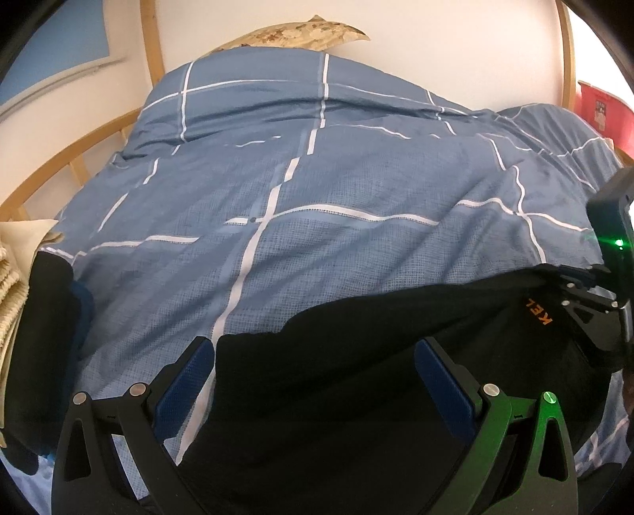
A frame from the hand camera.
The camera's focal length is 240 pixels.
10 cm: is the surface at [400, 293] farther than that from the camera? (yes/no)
yes
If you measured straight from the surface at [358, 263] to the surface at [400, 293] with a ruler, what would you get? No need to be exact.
Straight line: 4 cm.
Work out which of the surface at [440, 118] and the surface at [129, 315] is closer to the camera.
the surface at [129, 315]
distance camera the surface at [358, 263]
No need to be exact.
It's 19 cm away.
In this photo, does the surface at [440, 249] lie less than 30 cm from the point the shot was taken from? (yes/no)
yes
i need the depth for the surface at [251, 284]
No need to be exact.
18 cm.
